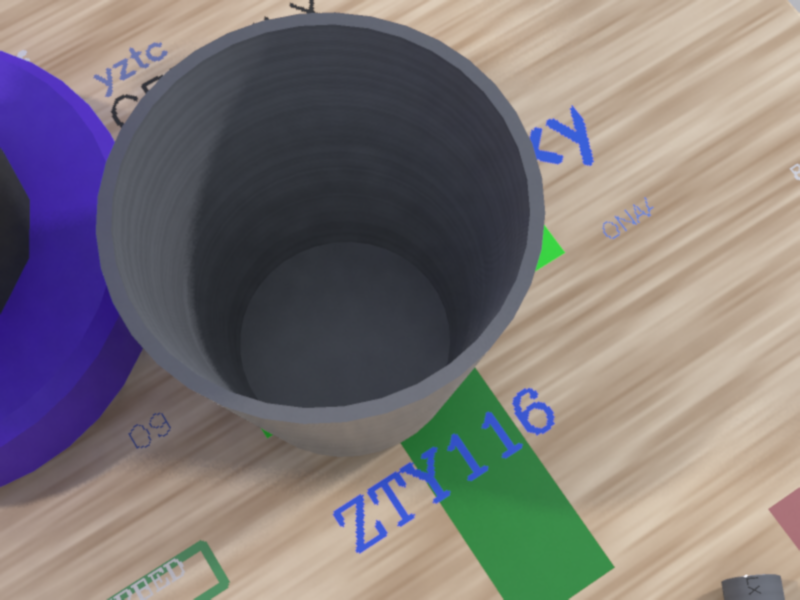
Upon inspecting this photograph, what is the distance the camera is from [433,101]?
257 mm

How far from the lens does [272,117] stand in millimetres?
270

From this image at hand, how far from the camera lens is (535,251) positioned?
228 millimetres

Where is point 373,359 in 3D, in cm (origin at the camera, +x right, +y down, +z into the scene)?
(-0.7, 1.6, 31.2)

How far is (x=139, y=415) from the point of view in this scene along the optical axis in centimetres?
31.1

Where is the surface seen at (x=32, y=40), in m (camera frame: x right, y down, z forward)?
(-0.110, -0.078, 0.351)

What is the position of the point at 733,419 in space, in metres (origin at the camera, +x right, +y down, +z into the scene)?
(0.088, 0.031, 0.309)

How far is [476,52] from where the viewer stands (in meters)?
0.348

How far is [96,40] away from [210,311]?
0.110 metres

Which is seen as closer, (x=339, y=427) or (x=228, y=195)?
(x=339, y=427)

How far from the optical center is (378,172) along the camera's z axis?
291 mm

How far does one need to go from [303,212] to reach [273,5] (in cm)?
8.2

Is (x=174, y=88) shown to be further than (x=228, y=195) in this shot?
No

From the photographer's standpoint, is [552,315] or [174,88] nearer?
[174,88]

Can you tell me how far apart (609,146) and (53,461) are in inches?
6.94

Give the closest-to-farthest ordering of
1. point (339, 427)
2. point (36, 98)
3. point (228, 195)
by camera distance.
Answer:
point (339, 427) → point (228, 195) → point (36, 98)

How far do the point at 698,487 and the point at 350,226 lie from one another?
0.374 ft

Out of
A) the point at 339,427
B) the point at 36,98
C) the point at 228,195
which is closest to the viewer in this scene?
the point at 339,427

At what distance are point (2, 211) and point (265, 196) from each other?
0.062 m

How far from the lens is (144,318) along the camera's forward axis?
228mm

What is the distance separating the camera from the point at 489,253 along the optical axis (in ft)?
0.875

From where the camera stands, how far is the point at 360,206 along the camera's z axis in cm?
30.7

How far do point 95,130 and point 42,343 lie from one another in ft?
0.191
